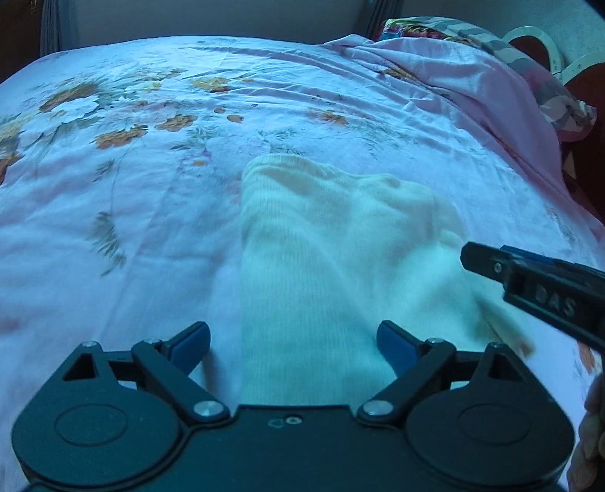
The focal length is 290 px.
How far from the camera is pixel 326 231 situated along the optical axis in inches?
7.57

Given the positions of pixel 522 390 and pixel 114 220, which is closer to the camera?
pixel 522 390

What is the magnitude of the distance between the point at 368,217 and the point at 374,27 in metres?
1.640

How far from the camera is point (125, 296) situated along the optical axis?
0.470 feet

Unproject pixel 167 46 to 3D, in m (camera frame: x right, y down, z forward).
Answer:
(-0.371, -0.566, 0.597)

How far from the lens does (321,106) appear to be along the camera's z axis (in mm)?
390

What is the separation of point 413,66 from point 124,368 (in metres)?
0.792

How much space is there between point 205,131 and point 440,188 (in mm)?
273

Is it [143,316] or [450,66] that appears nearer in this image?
[143,316]

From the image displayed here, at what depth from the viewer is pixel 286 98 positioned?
1.275ft

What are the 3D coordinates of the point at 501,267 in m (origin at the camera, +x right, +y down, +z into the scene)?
(0.113, 0.011, 0.134)

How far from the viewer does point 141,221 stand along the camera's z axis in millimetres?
183

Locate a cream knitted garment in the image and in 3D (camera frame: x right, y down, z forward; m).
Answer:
(332, 248), at (0.018, 0.001, 0.180)

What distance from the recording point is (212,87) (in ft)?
1.242

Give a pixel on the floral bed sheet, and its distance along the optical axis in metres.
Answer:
[147, 228], 0.180 metres

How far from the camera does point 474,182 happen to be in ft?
1.168

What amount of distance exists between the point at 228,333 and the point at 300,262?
57 mm

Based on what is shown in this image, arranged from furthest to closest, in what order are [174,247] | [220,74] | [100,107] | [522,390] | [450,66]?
[450,66], [220,74], [100,107], [174,247], [522,390]

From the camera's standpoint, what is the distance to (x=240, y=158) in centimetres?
26.1
